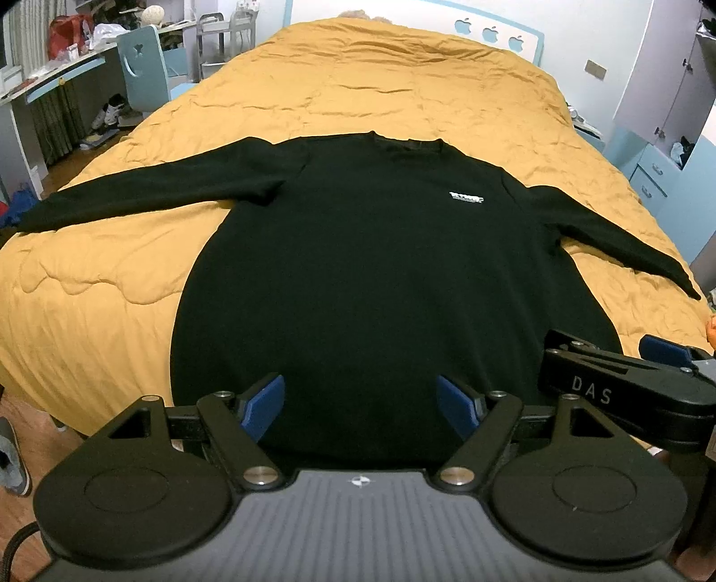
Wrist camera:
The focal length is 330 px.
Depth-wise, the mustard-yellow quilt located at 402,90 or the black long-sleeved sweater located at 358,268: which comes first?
The black long-sleeved sweater is nearer the lens.
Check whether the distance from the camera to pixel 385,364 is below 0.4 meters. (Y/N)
Y
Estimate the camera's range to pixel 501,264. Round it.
0.45 meters, roughly.
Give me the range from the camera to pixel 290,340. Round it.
Maybe 0.32 meters.
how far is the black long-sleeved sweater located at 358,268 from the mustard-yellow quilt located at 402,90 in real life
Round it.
Around 0.97 meters, point to point.
